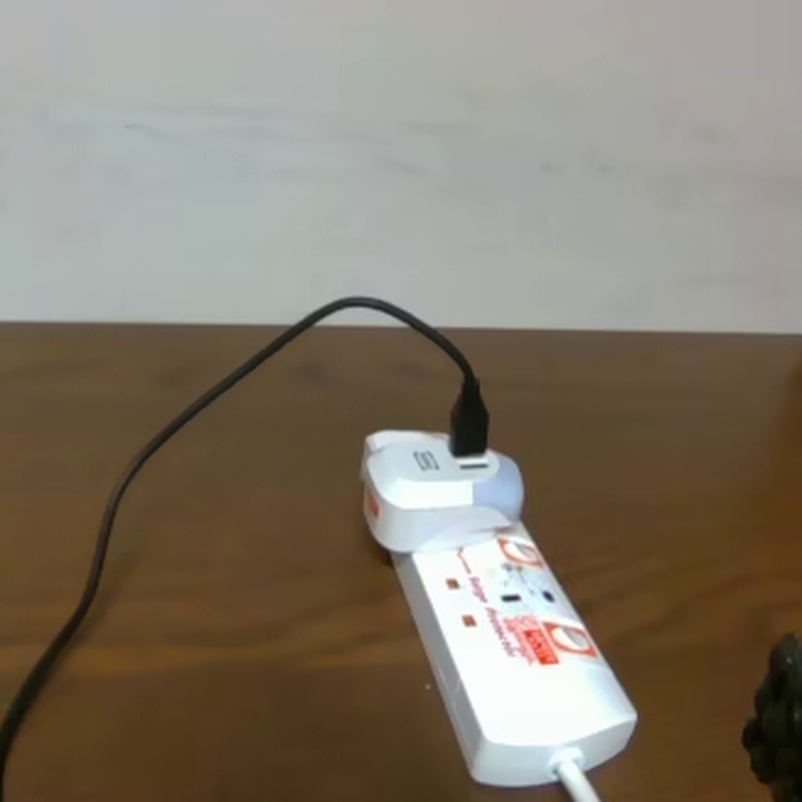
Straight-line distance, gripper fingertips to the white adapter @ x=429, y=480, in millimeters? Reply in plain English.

The white adapter @ x=429, y=480 sits 260 mm from the gripper's fingertips.

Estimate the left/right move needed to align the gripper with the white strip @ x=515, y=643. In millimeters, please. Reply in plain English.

To line the gripper up with the white strip @ x=515, y=643, it needs to move 69 mm to the right.

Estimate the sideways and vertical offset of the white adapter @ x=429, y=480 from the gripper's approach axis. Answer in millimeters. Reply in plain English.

The alignment correction needed for the white adapter @ x=429, y=480 in the gripper's own frame is 40 mm to the right and 91 mm down.

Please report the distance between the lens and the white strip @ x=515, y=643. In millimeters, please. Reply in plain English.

The image puts the white strip @ x=515, y=643 at a depth of 312 mm.

